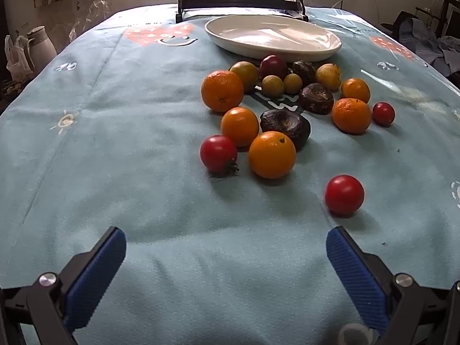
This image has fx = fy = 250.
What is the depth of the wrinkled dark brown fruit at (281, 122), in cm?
23.5
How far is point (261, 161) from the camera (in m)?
0.185
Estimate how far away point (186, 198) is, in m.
0.186
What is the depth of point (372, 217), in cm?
16.8
